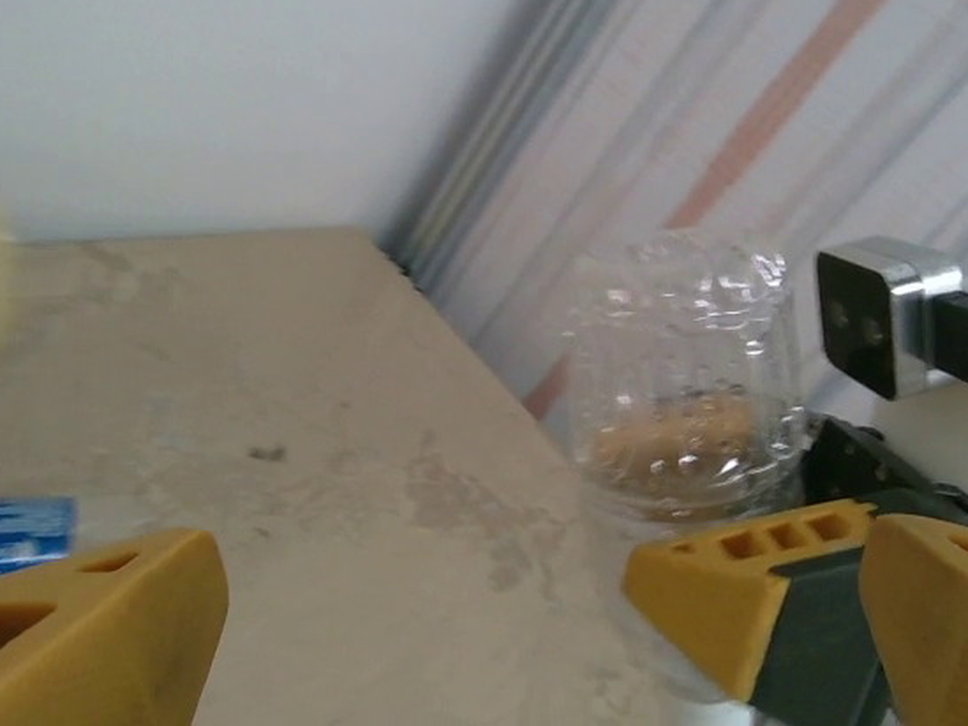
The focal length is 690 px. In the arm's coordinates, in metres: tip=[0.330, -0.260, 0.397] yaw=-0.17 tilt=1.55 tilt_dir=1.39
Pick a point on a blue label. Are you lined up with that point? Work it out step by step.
Blue label: at (22, 533)
Where the gripper would land if lowered straight down: below the image
Offset right in the image ≈ -0.128 m
Offset up in the image ≈ 0.190 m
Image right, in the arm's axes = (cos(yaw), sin(yaw)) = (cos(-0.17), sin(-0.17)) = (0.986, -0.169)
Image up, in the arm's axes = (-sin(yaw), cos(yaw)) = (0.169, 0.986)
Move = offset right × image right + offset up × image up = -0.128 × (0.986, -0.169) + 0.190 × (0.169, 0.986) = (-0.094, 0.209) m
Target = tip + move = (0.330, -0.260) + (-0.094, 0.209) = (0.236, -0.051) m
Length of the move = √((-0.094)² + 0.209²) = 0.229 m
Lined up (within 0.02 m)? 0.229 ≥ 0.02, so no
